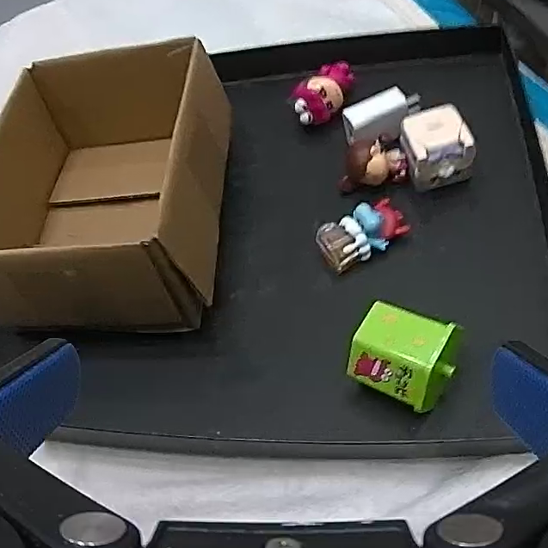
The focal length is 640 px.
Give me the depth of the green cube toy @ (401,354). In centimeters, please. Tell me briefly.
The green cube toy @ (401,354) has a depth from the camera of 33.0 centimeters.
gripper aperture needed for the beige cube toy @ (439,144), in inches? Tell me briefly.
The breadth of the beige cube toy @ (439,144) is about 1.9 inches.
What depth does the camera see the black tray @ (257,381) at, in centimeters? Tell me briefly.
Seen from the camera, the black tray @ (257,381) lies at a depth of 39.2 centimeters.
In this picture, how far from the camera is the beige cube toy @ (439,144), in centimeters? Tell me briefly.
The beige cube toy @ (439,144) appears at a camera distance of 43.1 centimeters.
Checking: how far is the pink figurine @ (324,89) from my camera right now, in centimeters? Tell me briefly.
The depth of the pink figurine @ (324,89) is 51.0 centimeters.
